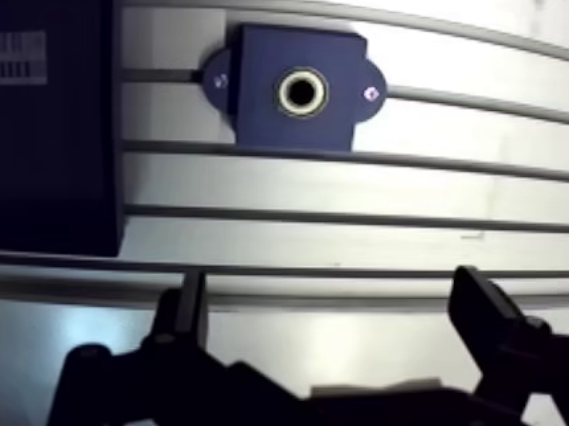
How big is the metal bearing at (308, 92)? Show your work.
Real size: about 3.1 cm
Opposite edges: (277, 92), (327, 92)
Size in pixels = 327 - 277 = 50 px
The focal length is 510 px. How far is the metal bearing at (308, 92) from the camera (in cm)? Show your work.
Distance = focal length * real size / size in pixels = 510 * 3.1 / 50 = 31.6 cm
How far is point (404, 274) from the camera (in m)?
0.403
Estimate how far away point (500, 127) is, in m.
0.337
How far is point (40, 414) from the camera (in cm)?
46.1
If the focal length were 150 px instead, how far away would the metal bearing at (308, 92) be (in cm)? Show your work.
Distance = focal length * real size / size in pixels = 150 * 3.1 / 50 = 9.3 cm
